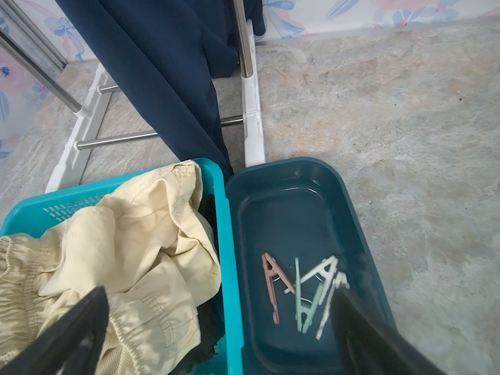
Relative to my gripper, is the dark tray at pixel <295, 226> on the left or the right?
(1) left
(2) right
2
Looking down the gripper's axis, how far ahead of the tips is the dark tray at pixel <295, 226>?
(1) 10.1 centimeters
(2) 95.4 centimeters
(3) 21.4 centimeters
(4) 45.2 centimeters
3
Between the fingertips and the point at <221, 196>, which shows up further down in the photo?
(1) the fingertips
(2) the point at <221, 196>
1
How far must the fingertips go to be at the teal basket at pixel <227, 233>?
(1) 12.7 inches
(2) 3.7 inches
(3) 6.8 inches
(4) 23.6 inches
3
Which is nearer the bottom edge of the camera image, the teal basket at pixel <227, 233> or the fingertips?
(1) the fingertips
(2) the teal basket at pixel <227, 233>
1
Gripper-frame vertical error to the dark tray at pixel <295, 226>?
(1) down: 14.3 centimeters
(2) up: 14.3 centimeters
1
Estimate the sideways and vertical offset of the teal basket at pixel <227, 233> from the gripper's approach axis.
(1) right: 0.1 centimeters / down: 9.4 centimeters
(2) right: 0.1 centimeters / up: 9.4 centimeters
1
